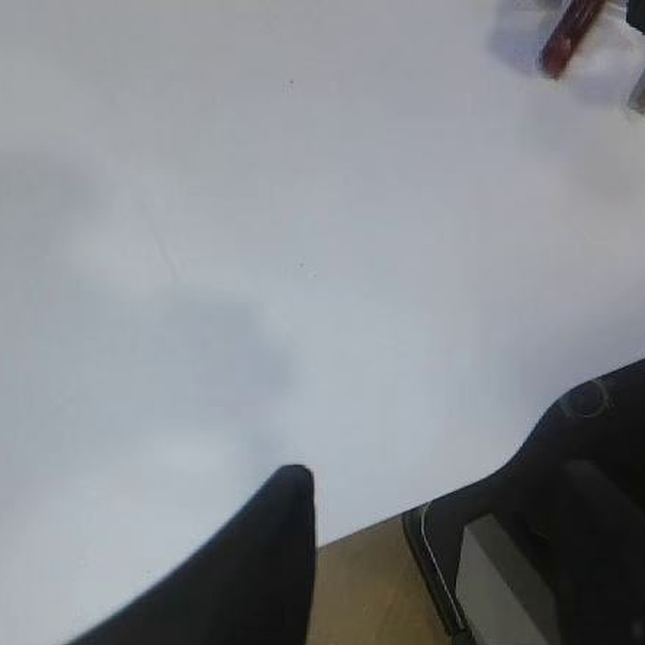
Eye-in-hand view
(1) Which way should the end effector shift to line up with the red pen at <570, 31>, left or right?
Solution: right
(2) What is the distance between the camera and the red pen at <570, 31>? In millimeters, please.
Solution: about 351 millimetres
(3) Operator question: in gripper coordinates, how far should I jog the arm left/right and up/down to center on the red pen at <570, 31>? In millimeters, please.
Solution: 68 millimetres right and 81 millimetres up
